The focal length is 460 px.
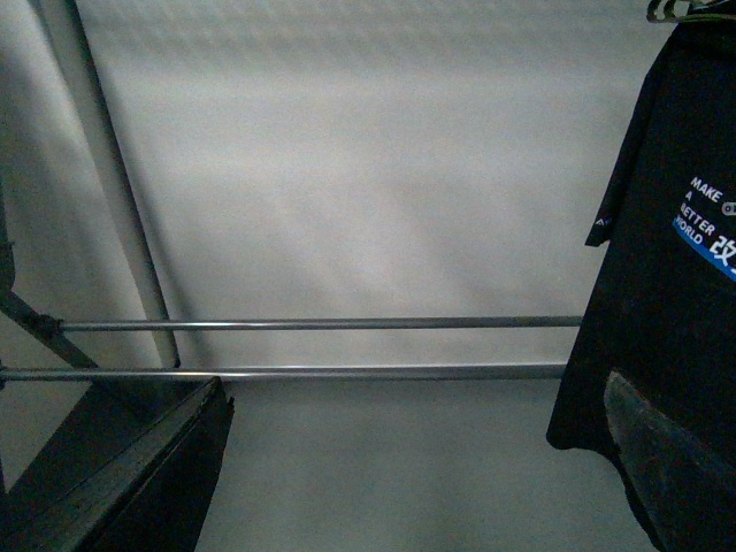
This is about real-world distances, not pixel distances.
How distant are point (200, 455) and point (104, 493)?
20mm

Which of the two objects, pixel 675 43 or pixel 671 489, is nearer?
pixel 671 489

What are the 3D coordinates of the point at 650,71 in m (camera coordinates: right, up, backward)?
(0.377, 0.280, -0.606)

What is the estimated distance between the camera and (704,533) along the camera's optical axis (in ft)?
0.238

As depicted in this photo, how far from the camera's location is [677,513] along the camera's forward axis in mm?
78

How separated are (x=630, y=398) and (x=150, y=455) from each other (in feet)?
0.288

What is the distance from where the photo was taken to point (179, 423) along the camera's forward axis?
81 mm

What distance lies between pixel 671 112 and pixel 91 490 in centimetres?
74.4

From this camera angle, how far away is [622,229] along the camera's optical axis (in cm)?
68.5

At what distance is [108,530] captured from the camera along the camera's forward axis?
63 mm

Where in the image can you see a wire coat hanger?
[673, 10]

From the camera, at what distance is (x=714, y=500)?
2.76 inches

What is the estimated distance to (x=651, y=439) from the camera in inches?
3.25

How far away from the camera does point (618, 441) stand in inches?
3.67

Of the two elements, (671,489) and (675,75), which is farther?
(675,75)

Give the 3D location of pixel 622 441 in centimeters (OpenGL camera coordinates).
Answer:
(5.1, -3.2, -9.1)
